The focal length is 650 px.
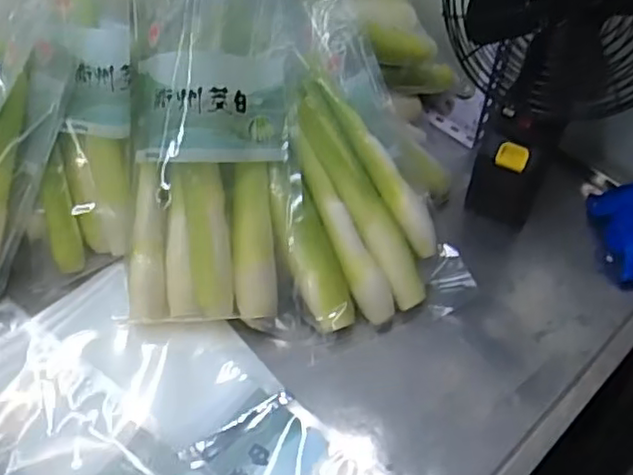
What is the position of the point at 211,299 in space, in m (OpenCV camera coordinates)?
(-0.097, 0.057, 0.608)

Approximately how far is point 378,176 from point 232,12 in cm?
21.6

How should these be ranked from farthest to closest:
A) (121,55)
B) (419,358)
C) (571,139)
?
(571,139) → (419,358) → (121,55)

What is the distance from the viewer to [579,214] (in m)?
0.77

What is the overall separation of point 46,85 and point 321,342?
1.159 feet

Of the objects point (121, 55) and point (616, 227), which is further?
point (616, 227)

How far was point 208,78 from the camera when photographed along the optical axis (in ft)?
1.94

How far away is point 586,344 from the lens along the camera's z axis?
63.7cm

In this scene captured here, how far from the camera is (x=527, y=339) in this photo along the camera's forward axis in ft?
2.15

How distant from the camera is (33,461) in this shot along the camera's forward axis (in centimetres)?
52.0

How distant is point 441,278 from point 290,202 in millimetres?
174

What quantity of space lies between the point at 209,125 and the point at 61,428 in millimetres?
282

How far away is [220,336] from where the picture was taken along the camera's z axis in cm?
63.3

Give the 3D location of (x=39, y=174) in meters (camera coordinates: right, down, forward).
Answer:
(-0.263, -0.060, 0.632)

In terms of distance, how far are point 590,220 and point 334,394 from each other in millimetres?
377

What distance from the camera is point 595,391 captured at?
572 mm

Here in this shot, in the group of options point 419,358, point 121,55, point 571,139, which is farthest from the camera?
point 571,139

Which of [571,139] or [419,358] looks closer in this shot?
[419,358]

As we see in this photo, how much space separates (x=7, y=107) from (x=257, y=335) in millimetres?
312

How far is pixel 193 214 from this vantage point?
603mm

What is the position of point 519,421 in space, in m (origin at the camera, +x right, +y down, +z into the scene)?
(0.183, 0.166, 0.579)

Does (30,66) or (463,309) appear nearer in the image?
(30,66)

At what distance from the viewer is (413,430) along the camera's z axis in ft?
1.93
